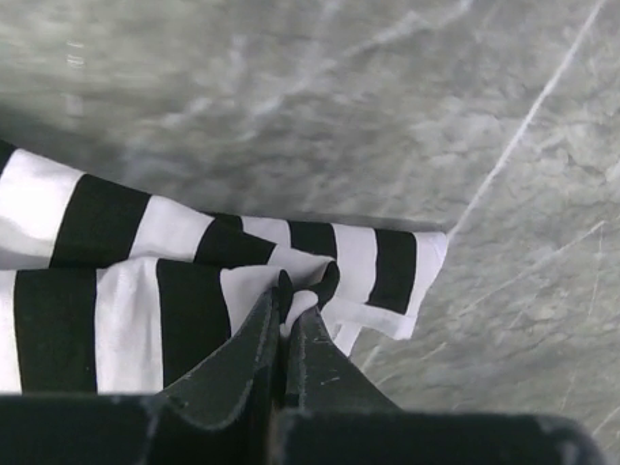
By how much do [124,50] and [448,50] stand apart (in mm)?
121

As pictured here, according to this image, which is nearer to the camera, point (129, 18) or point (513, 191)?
point (129, 18)

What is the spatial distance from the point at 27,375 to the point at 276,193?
10.9cm

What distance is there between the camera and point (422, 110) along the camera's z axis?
218 mm

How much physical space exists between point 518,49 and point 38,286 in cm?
20.2

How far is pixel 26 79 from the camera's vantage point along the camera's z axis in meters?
0.170

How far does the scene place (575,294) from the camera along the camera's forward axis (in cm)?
30.0

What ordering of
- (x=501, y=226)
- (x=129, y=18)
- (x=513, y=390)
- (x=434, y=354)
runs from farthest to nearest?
(x=513, y=390), (x=434, y=354), (x=501, y=226), (x=129, y=18)

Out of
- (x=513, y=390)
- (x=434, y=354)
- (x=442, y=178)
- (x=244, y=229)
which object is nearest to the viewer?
(x=244, y=229)

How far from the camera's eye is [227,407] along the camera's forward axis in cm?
7.4

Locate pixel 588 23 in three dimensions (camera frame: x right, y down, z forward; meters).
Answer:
(0.118, -0.088, 0.224)

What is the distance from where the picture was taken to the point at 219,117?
19.4cm

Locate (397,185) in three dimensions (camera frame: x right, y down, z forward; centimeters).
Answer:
(3.8, -2.0, 23.1)

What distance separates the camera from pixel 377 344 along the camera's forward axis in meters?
0.269

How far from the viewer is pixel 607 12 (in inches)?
8.84

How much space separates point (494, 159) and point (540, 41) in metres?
0.052

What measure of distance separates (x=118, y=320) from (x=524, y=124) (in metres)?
0.187

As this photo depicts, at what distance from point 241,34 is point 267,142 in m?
0.040

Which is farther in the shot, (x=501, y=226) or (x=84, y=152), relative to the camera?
(x=501, y=226)

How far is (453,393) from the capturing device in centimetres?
30.5

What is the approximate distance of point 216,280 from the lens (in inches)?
7.11

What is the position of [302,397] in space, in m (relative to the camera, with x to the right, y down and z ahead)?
(-0.001, 0.024, 0.078)
